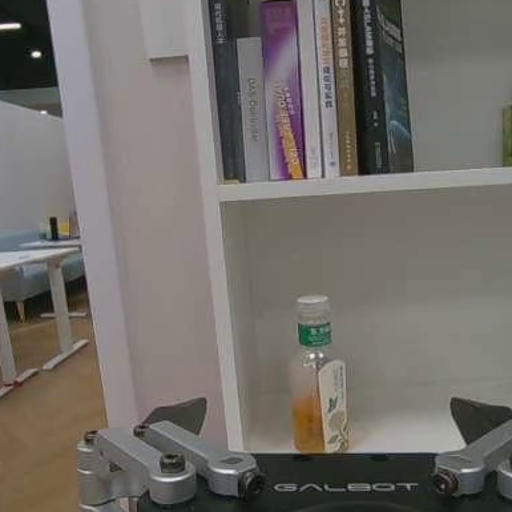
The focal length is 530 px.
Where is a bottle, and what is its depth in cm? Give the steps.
Pixel: (317, 374)
Edges: (289, 375), (344, 373)
Span in pixels = √((344 − 289)² + (375 − 373)²) = 55 px
True span ≈ 6.8 cm
Distance = focal length × true span / span in pixels = 530 × 6.8 / 55 = 65.5 cm
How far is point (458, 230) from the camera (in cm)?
81.6
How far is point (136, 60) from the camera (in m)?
0.77
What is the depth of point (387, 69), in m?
0.65
